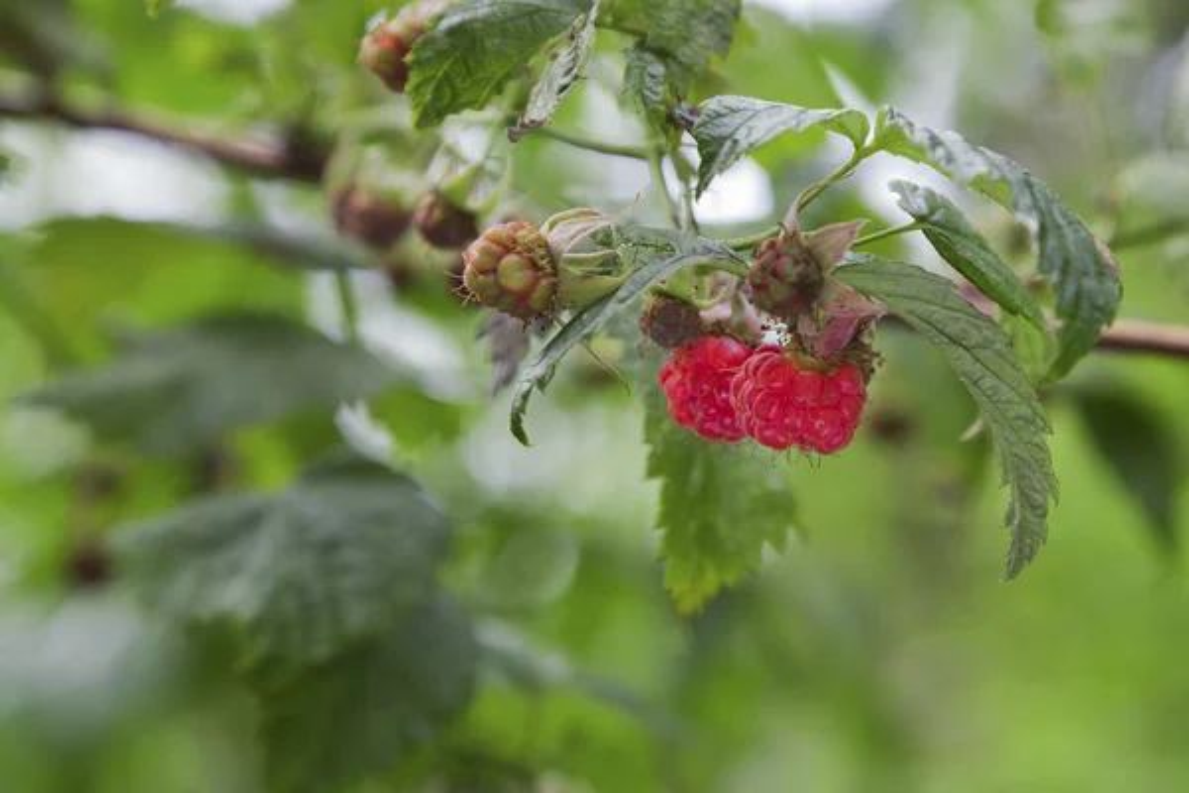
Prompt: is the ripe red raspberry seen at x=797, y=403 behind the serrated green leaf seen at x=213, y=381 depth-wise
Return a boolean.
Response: False

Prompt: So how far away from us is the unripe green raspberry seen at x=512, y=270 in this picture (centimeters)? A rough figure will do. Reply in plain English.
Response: The unripe green raspberry seen at x=512, y=270 appears at a camera distance of 23 centimeters.

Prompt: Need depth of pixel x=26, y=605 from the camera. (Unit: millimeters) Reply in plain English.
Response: From the viewpoint of this photo, pixel x=26, y=605 is 529 millimeters away.

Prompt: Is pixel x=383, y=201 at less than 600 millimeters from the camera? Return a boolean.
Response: True

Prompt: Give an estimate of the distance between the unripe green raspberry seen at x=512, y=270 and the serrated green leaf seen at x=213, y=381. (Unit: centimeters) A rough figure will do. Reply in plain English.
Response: The segment joining the unripe green raspberry seen at x=512, y=270 and the serrated green leaf seen at x=213, y=381 has a length of 17 centimeters.

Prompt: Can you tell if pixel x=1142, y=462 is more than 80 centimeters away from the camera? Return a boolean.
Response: False

